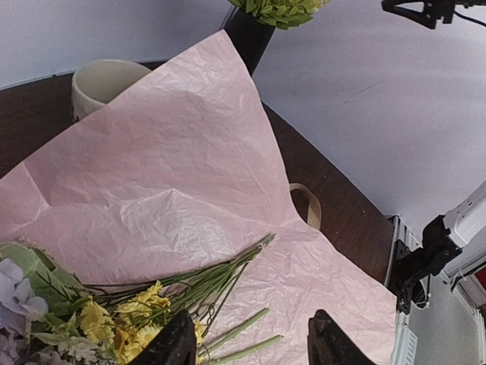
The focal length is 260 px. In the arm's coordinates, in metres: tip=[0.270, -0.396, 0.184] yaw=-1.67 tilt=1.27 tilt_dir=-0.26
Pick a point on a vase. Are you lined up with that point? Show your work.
Vase: at (250, 36)
Where the gripper would land if lowered straight down: (170, 360)
Gap right in the image ≈ -0.017 m (as if seen from straight overhead; perspective puts the point's pixel right of the landing spot)
Gap up in the image ≈ 0.392 m
Image right, in the arm's axes = (cos(yaw), sin(yaw)) = (cos(-1.67), sin(-1.67)) = (-0.099, -0.995)
Image up, in the arm's axes = (-sin(yaw), cos(yaw)) = (0.995, -0.099)
Move = gap right * image right + gap up * image up = -0.017 * (-0.099, -0.995) + 0.392 * (0.995, -0.099) = (0.392, -0.022) m
New position = tip + move = (0.270, -0.396) + (0.392, -0.022) = (0.662, -0.418) m
Length of the move = sqrt(0.392^2 + (-0.022)^2) = 0.393 m
Lined up (within 0.02 m)? 0.393 >= 0.02, so no
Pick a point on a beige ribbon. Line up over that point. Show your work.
Beige ribbon: at (314, 212)
Where the gripper would land if lowered straight down: (170, 360)
Gap right in the image ≈ 0.207 m
Gap up in the image ≈ 0.266 m
Image right, in the arm's axes = (cos(yaw), sin(yaw)) = (cos(-1.67), sin(-1.67)) = (-0.099, -0.995)
Image up, in the arm's axes = (-sin(yaw), cos(yaw)) = (0.995, -0.099)
Move = gap right * image right + gap up * image up = 0.207 * (-0.099, -0.995) + 0.266 * (0.995, -0.099) = (0.244, -0.232) m
New position = tip + move = (0.270, -0.396) + (0.244, -0.232) = (0.514, -0.628) m
Length of the move = sqrt(0.244^2 + (-0.232)^2) = 0.337 m
Already lined up (within 0.02 m)? 0.337 >= 0.02, so no
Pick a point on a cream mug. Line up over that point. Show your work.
Cream mug: at (100, 80)
Where the gripper would land if lowered straight down: (170, 360)
Gap right in the image ≈ -0.158 m
Gap up in the image ≈ 0.207 m
Image right, in the arm's axes = (cos(yaw), sin(yaw)) = (cos(-1.67), sin(-1.67)) = (-0.099, -0.995)
Image up, in the arm's axes = (-sin(yaw), cos(yaw)) = (0.995, -0.099)
Move = gap right * image right + gap up * image up = -0.158 * (-0.099, -0.995) + 0.207 * (0.995, -0.099) = (0.222, 0.137) m
New position = tip + move = (0.270, -0.396) + (0.222, 0.137) = (0.492, -0.259) m
Length of the move = sqrt(0.222^2 + 0.137^2) = 0.261 m
Already lined up (within 0.02 m)? 0.261 >= 0.02, so no
